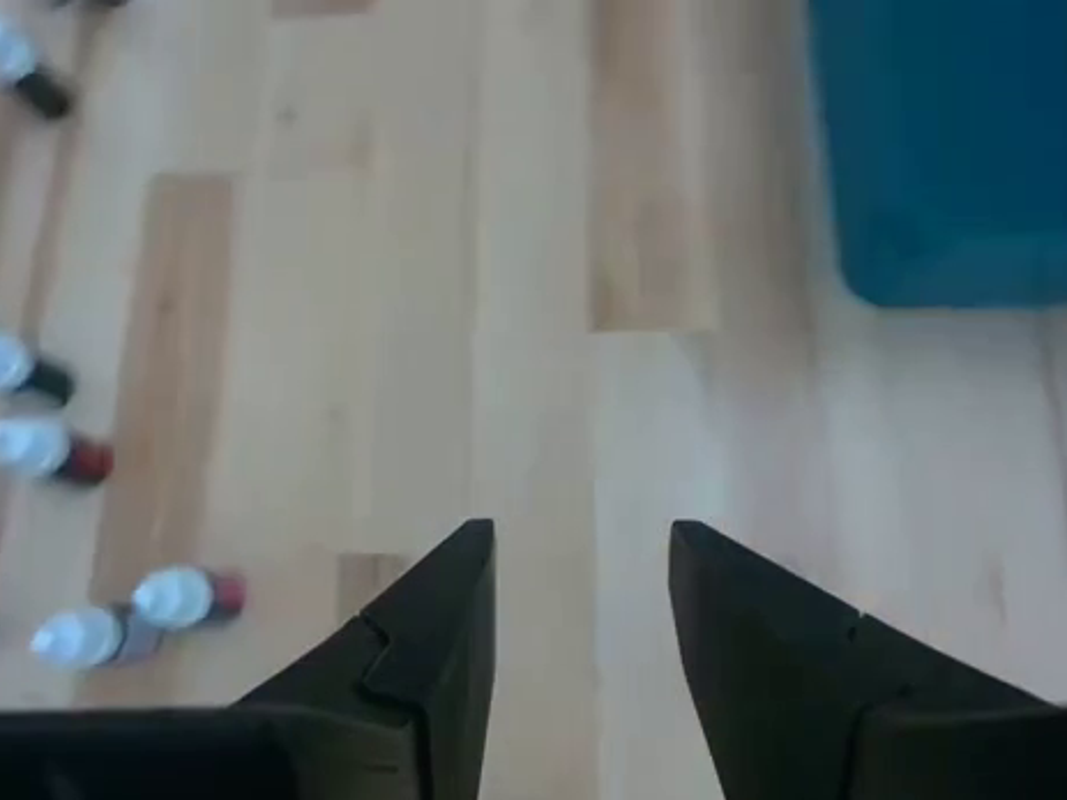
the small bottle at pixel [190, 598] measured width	1.8 cm.
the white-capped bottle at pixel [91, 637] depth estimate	22.1 cm.
